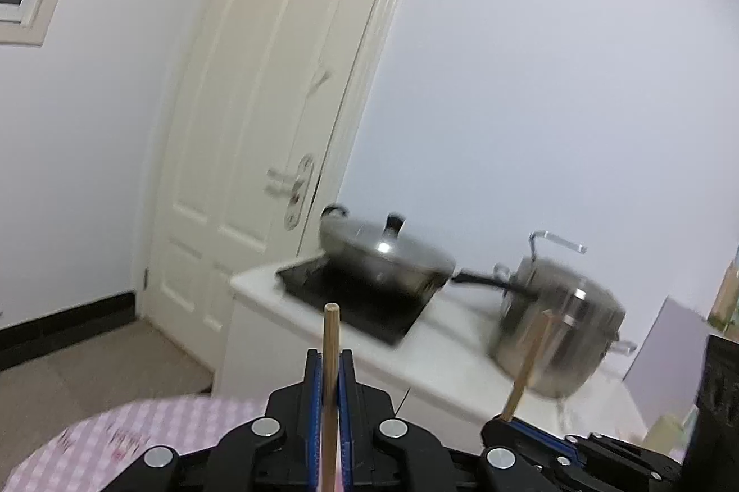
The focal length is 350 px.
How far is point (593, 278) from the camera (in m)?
0.764
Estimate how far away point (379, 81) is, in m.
0.932
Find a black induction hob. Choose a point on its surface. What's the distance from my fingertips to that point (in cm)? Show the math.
Where the fingertips would meet: at (329, 365), depth: about 13.1 cm
Black induction hob: at (378, 314), depth: about 64.6 cm
Forward = object depth - fingertip depth = 64.6 - 13.1 = 51.5 cm
Right of the fingertips: about 9.0 cm
Down from the fingertips: about 4.0 cm
Total distance = sqrt(forward^2 + right^2 + down^2) = sqrt(51.5^2 + 9.0^2 + 4.0^2) = 52.4 cm
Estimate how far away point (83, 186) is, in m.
1.186
